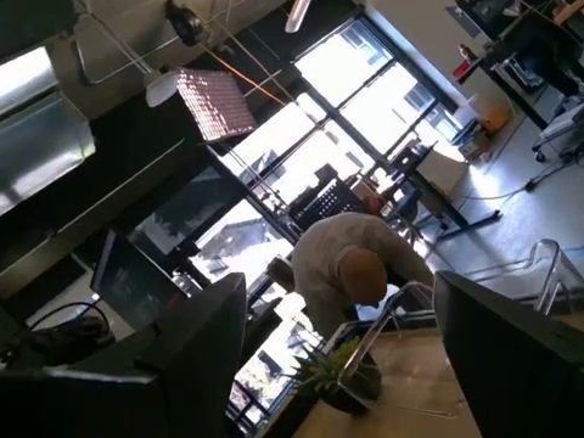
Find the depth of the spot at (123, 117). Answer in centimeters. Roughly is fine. 370 centimeters
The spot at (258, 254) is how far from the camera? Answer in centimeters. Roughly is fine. 363 centimeters
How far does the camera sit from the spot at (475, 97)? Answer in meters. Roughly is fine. 4.64 meters
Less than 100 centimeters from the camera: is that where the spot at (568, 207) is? no
